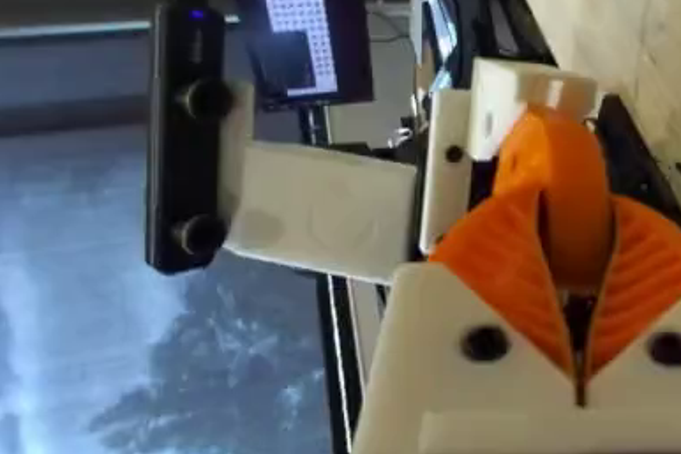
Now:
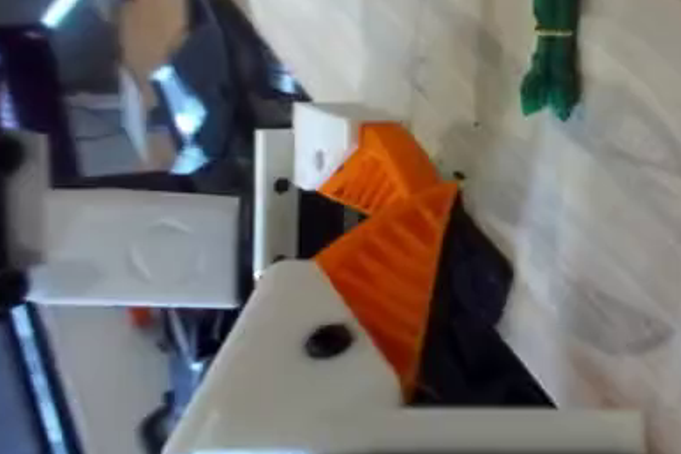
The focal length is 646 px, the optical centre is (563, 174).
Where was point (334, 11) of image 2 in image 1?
out of view
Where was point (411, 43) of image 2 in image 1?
[651, 3]
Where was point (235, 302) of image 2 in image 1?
hidden
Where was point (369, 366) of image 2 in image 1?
on the gripper
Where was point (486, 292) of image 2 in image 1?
out of view
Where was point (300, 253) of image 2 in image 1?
hidden
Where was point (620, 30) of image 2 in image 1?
out of view
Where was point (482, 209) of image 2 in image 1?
out of view
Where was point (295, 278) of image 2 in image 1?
on the gripper
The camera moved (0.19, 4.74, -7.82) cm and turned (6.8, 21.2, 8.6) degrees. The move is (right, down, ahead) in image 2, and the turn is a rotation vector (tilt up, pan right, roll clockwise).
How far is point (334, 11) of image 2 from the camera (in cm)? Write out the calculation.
Same point in image 1: out of view, so can't triangulate
Depth ~ 63.5 cm
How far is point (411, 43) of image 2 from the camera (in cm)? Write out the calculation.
Same point in image 1: (651, 3)
Lens distortion: small
Without the rotation = (651, 3) rotated by (-6.8, -21.2, -8.6) degrees = (389, 87)
Parallax in y = 87 - 43 = 44 px
Pixels from centre = 87 - 174 = -87 px
Depth = (focal length * move down - pixels from centre * move ahead) / parallax = (646 * 4.74 - (-87) * (-7.82)) / 44 = (3062.04 - 680.34) / 44 = 2381.7 / 44 = 54.1 cm
